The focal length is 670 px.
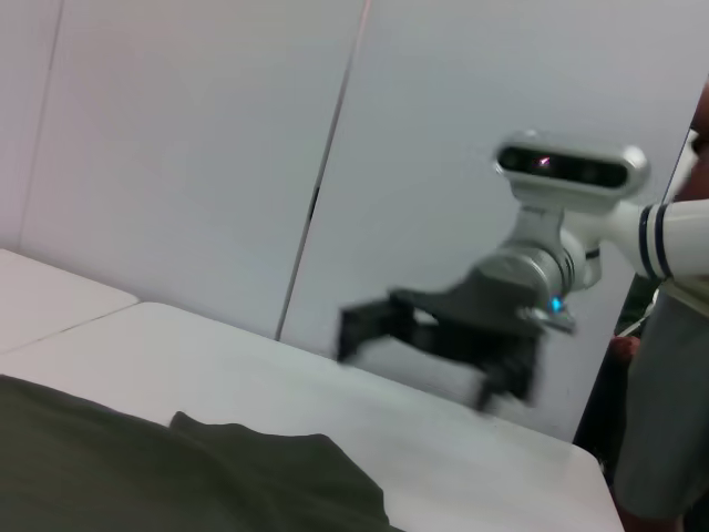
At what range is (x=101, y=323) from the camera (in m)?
0.764

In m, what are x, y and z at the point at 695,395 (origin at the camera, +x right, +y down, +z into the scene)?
(0.537, 0.194, 1.053)

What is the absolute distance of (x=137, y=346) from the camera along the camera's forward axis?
729mm

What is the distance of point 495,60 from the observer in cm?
76.2

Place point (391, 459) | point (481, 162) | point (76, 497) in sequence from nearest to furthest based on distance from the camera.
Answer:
point (76, 497) → point (391, 459) → point (481, 162)

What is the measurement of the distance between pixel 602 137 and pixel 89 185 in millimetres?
637

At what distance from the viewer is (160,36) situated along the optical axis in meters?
0.838

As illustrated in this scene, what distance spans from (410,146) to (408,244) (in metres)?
0.116

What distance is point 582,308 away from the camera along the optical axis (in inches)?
31.02

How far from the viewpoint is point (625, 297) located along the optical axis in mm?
782

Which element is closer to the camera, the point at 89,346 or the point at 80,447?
the point at 80,447

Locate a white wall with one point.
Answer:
[201,145]

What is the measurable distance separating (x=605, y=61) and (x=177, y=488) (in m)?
0.611

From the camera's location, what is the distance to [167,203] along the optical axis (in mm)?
874

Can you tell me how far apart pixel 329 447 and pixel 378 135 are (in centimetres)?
37.8

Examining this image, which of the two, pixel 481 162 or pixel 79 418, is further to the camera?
pixel 481 162

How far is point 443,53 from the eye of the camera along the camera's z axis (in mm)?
772

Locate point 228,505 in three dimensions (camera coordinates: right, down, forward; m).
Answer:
(-0.081, 0.161, 0.463)
